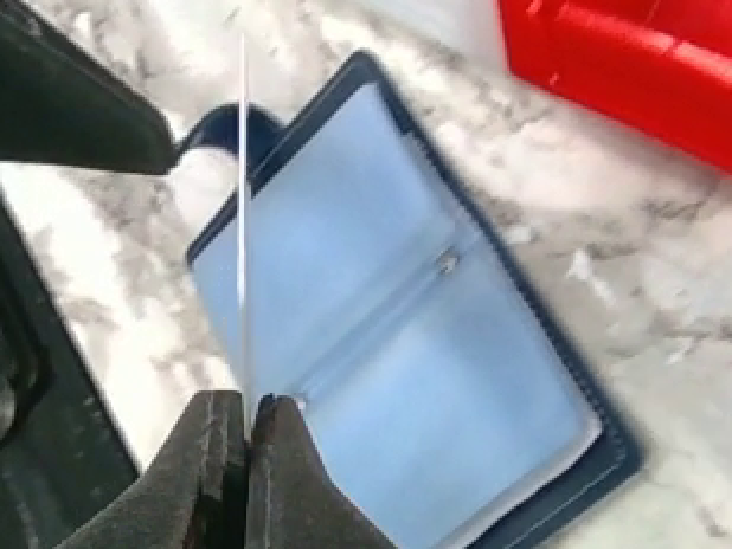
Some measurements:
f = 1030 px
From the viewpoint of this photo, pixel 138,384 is 38.9 cm away.
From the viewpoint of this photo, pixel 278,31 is 36.3 cm away.
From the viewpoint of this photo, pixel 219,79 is 38.0 cm away.
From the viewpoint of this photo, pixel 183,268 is 38.2 cm away.
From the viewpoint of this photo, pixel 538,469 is 26.2 cm away.
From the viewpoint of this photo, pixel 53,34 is 19.3 cm away.
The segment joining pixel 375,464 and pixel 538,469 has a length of 5.5 cm.
